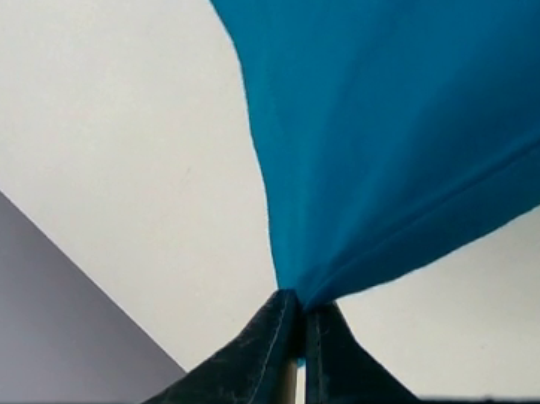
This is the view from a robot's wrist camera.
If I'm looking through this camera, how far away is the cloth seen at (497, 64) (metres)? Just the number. 0.161
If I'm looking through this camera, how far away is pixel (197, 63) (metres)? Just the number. 0.235
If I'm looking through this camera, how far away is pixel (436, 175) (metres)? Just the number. 0.170
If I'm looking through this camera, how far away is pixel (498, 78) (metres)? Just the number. 0.162
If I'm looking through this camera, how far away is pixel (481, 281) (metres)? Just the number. 0.215
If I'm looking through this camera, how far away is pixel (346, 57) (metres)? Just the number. 0.184
